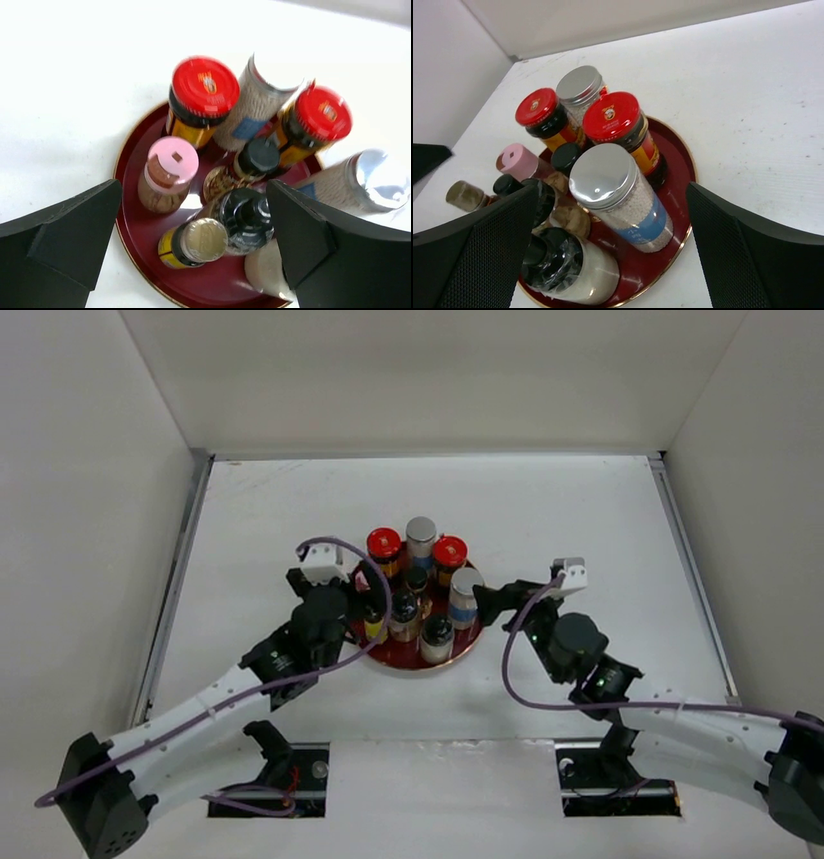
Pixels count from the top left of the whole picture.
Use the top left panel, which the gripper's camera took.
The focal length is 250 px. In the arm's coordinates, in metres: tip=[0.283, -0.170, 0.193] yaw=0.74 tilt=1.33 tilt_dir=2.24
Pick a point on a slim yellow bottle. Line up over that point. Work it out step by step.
Slim yellow bottle: pixel (192, 242)
Going straight down, the gripper lands at: (157, 230)
Error right in the image ~ 0.008 m
Error up in the image ~ -0.030 m
Image right, in the arm's axes = (cos(yaw), sin(yaw)) = (cos(0.74), sin(0.74)) = (0.738, 0.674)
Image up, in the arm's axes = (-sin(yaw), cos(yaw)) = (-0.674, 0.738)
Move = error right * image right + error up * image up = 0.008 * (0.738, 0.674) + (-0.030) * (-0.674, 0.738) = (0.026, -0.017) m
New position = tip + move = (0.283, -0.170) + (0.026, -0.017) = (0.309, -0.187) m
Length of the move = sqrt(0.026**2 + (-0.017)**2) = 0.031 m
Lined up already (within 0.02 m)? 0.031 >= 0.02, so no
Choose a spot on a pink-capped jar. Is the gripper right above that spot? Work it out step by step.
Pink-capped jar: pixel (168, 173)
Going straight down, the gripper lands at: (157, 230)
Error right in the image ~ -0.005 m, after correcting for the viewing angle (in raw pixels, the point is right of the landing spot)
Error up in the image ~ 0.033 m
Image right, in the arm's axes = (cos(yaw), sin(yaw)) = (cos(0.74), sin(0.74)) = (0.738, 0.674)
Image up, in the arm's axes = (-sin(yaw), cos(yaw)) = (-0.674, 0.738)
Move = error right * image right + error up * image up = -0.005 * (0.738, 0.674) + 0.033 * (-0.674, 0.738) = (-0.026, 0.021) m
New position = tip + move = (0.283, -0.170) + (-0.026, 0.021) = (0.257, -0.149) m
Length of the move = sqrt((-0.026)**2 + 0.021**2) = 0.033 m
Lined up (within 0.02 m)? 0.033 >= 0.02, so no
